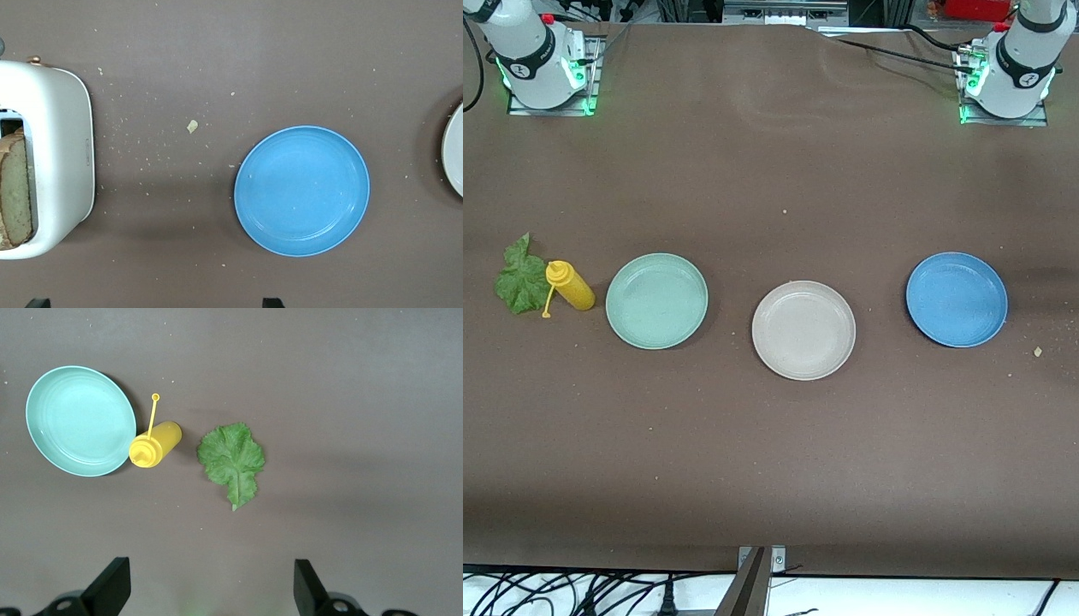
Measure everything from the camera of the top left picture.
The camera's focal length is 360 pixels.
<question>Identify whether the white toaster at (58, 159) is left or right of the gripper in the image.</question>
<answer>left</answer>
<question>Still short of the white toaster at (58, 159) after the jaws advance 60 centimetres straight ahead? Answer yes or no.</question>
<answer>no</answer>
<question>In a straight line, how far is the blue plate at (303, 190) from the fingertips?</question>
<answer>~42.5 centimetres</answer>
